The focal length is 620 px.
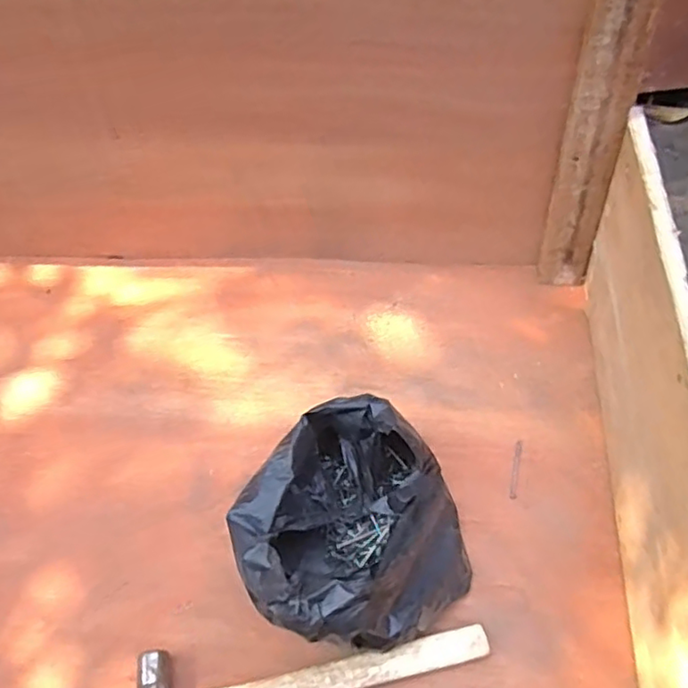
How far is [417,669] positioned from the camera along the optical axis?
555 mm

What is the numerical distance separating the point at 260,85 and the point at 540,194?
0.362m

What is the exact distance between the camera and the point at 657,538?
51.5 centimetres

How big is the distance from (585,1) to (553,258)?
307 millimetres

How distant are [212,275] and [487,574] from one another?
21.86 inches

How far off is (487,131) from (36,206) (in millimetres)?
643

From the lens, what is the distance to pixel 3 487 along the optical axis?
2.400 feet

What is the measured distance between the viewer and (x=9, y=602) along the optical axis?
64.6 cm

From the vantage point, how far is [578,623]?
581 millimetres

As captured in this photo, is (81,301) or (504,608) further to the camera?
(81,301)

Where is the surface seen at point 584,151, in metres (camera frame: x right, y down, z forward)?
(0.263, -0.210, 0.684)

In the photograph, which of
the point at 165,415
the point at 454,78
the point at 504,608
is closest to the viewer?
the point at 504,608

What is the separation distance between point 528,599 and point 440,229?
1.536ft

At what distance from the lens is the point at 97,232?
36.39 inches

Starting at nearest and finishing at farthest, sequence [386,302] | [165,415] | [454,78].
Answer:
[454,78], [165,415], [386,302]

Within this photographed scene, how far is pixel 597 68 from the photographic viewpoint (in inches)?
24.05

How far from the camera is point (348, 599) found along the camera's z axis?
1.532 ft

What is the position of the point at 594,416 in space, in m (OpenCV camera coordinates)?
(0.286, 0.083, 0.711)

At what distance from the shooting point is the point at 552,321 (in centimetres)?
80.7

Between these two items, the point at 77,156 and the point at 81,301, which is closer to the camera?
the point at 77,156

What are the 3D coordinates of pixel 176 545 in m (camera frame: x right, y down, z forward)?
(-0.177, 0.214, 0.664)

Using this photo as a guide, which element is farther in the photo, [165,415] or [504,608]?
[165,415]

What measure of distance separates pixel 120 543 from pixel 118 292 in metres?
0.388
